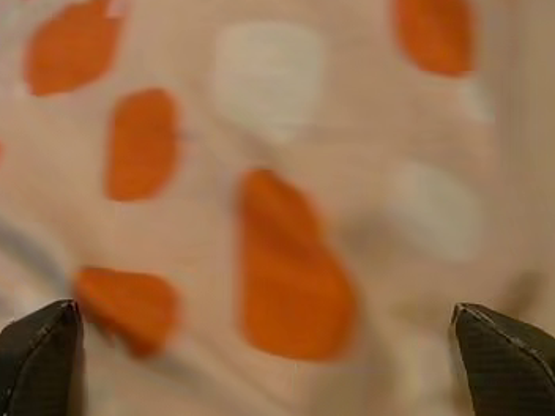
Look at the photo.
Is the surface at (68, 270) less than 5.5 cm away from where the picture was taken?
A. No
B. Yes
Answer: A
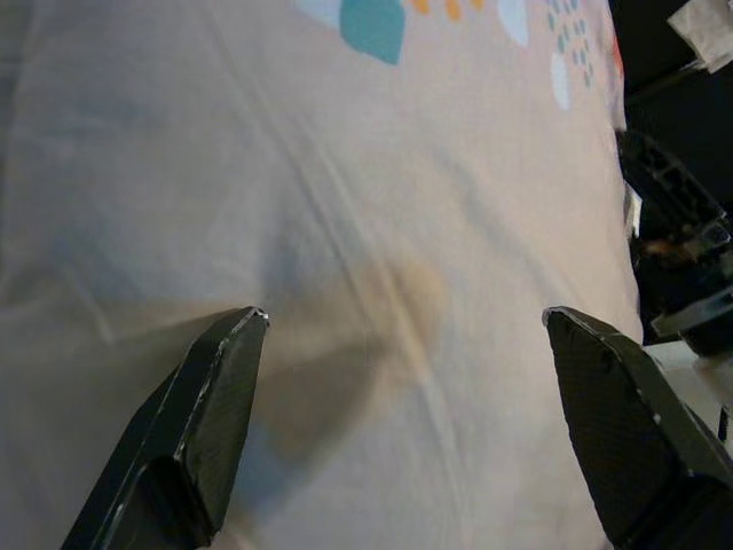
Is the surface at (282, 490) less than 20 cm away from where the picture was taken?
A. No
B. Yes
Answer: B
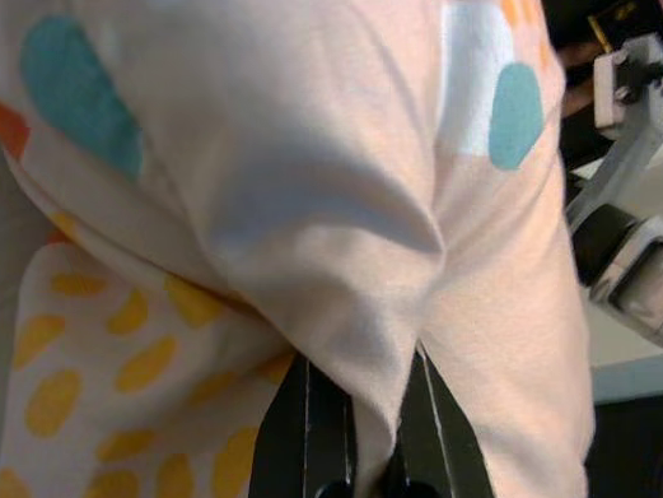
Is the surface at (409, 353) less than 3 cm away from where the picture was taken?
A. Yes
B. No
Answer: B
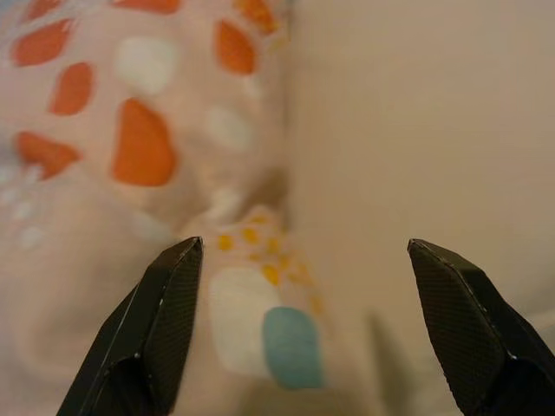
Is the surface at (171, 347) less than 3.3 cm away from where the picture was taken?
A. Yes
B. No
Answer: B
